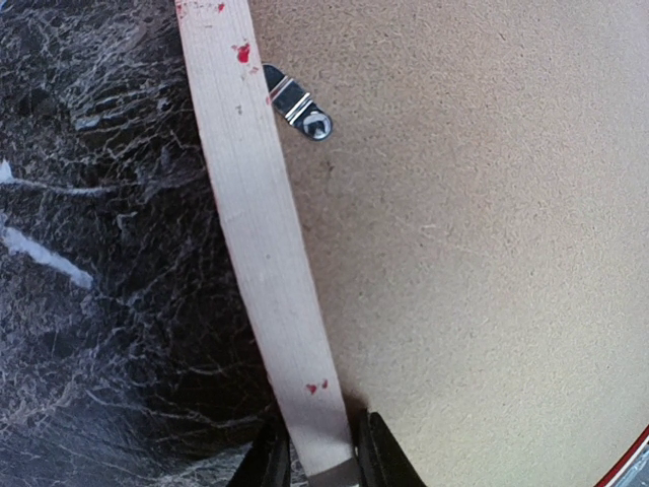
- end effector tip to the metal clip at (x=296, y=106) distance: 9.0 centimetres
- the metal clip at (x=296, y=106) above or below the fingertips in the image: above
